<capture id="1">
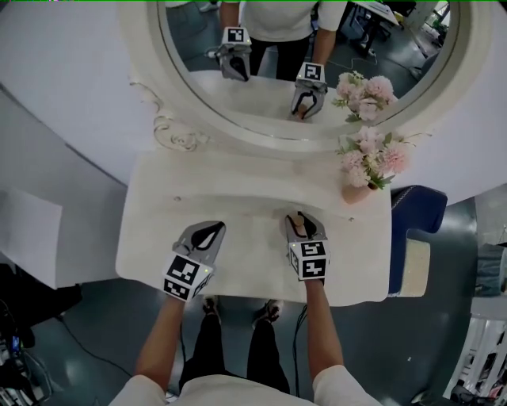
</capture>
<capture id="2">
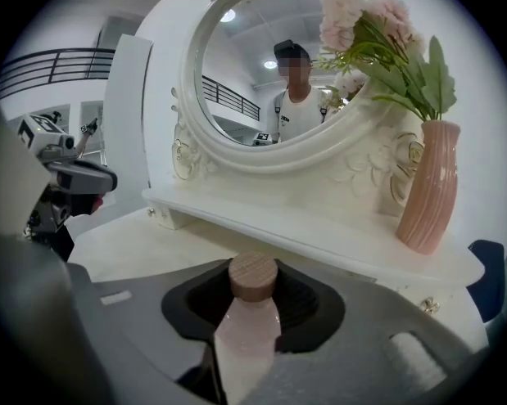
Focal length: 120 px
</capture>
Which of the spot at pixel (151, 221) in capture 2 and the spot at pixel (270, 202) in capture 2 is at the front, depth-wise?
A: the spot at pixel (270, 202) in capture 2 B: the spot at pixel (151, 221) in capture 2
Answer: A
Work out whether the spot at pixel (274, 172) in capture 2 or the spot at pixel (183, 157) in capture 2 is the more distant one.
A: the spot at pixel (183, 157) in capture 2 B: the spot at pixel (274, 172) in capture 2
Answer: A
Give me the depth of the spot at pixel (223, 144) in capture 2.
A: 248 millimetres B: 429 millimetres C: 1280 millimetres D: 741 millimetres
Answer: A
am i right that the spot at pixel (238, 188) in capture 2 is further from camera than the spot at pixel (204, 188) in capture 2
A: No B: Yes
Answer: A
